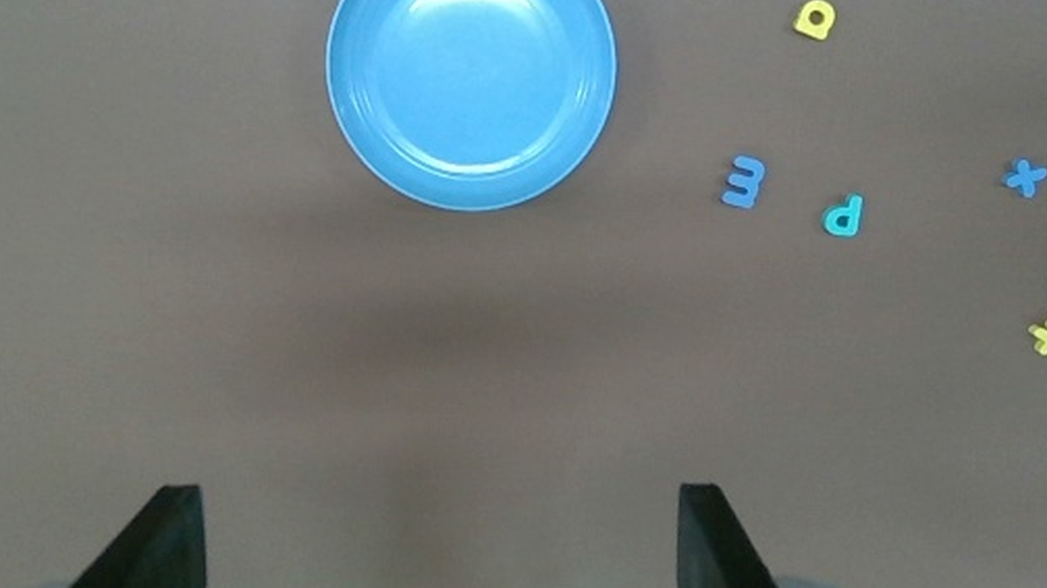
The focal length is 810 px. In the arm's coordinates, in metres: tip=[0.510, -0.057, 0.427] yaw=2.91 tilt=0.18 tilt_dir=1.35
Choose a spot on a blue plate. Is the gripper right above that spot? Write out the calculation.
Blue plate: pixel (472, 59)
Spot straight below the gripper: (477, 129)
Gap right in the picture: about -0.002 m
Gap up in the picture: about 0.050 m
Picture right, in the arm's axes = (cos(yaw), sin(yaw)) = (cos(2.91), sin(2.91)) = (-0.973, 0.230)
Picture up, in the arm's axes = (-sin(yaw), cos(yaw)) = (-0.230, -0.973)
Move = gap right * picture right + gap up * picture up = -0.002 * (-0.973, 0.230) + 0.050 * (-0.230, -0.973) = (-0.010, -0.049) m
Target = tip + move = (0.510, -0.057) + (-0.010, -0.049) = (0.500, -0.106) m
Distance to move = sqrt((-0.010)^2 + (-0.049)^2) = 0.050 m
Lined up (within 0.02 m)? 0.050 >= 0.02, so no
